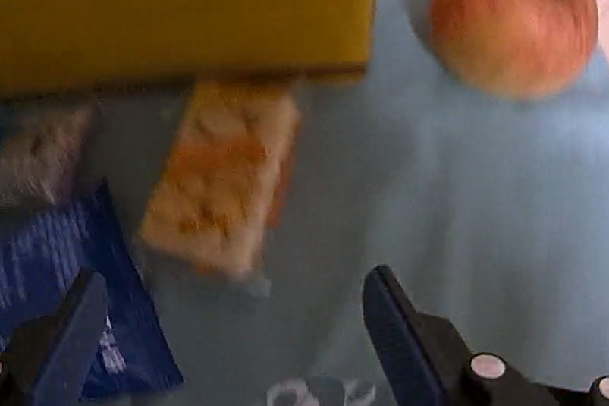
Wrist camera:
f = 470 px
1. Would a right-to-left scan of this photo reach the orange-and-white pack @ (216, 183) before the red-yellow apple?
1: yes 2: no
2
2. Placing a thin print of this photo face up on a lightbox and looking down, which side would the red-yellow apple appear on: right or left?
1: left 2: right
2
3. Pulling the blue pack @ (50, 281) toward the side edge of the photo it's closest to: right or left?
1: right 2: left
2
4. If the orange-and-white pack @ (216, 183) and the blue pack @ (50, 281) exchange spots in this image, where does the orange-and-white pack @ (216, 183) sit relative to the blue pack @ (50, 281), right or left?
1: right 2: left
2
